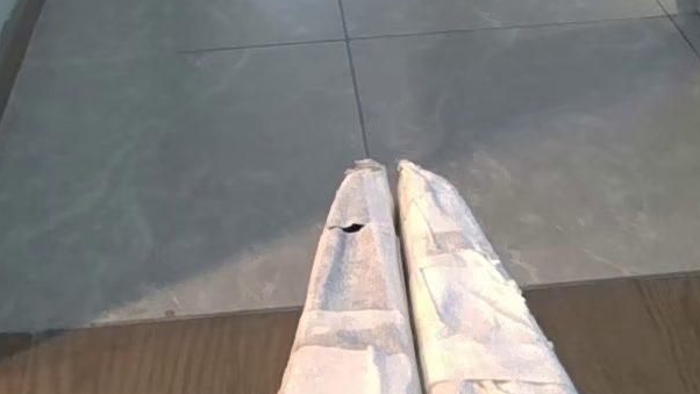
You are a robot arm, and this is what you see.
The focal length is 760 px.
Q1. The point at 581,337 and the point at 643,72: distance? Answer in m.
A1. 0.60

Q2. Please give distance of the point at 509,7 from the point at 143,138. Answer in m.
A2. 0.75

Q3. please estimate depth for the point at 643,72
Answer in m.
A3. 1.32

